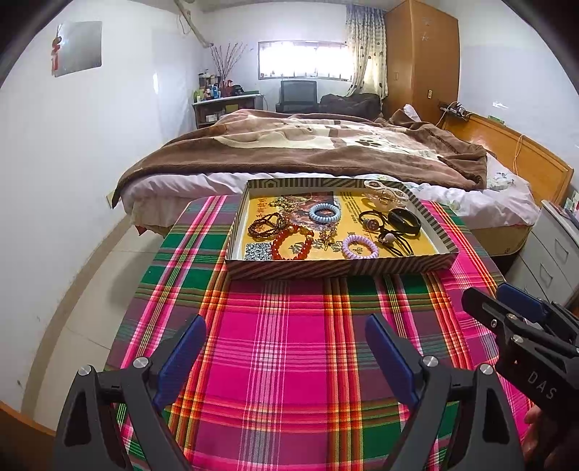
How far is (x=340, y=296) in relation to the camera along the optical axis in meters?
0.253

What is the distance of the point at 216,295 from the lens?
256mm

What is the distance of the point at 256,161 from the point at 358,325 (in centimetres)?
63.9

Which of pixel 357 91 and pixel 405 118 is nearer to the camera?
pixel 405 118

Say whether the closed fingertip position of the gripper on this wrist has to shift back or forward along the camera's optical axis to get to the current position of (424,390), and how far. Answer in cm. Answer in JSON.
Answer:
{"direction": "back", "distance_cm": 7.8}

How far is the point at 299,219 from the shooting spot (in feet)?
1.187

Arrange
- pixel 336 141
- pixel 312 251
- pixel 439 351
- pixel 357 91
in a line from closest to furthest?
1. pixel 439 351
2. pixel 312 251
3. pixel 336 141
4. pixel 357 91

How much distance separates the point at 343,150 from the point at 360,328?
0.797 meters

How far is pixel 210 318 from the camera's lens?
0.231 m

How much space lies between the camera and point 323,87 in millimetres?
2095

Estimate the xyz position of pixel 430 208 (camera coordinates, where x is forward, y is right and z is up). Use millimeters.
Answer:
(410, 317, 99)

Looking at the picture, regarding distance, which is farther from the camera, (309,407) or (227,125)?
(227,125)

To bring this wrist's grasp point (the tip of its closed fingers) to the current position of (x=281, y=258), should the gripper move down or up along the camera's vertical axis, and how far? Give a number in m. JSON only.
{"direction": "up", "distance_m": 0.029}

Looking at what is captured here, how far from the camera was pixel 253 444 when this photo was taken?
0.133 metres

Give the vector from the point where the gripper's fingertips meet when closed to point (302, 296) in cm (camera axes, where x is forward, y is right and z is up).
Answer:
(12.3, 1.8, -1.5)

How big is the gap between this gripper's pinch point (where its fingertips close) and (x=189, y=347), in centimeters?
6.3

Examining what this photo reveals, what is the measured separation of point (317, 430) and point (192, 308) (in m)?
0.188

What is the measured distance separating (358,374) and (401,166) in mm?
855

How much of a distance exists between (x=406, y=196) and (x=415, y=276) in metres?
0.183

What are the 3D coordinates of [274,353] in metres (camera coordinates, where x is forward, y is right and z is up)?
(0.201, -0.012, -0.097)

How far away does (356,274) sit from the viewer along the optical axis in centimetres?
26.9

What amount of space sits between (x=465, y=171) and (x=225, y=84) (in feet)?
8.540

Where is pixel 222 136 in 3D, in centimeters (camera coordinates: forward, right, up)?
(79.7, -26.3, 48.1)

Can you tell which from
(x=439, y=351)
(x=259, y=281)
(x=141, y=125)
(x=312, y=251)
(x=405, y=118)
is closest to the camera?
(x=439, y=351)

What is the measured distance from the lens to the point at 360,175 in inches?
25.65

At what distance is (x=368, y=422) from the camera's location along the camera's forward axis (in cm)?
14.3
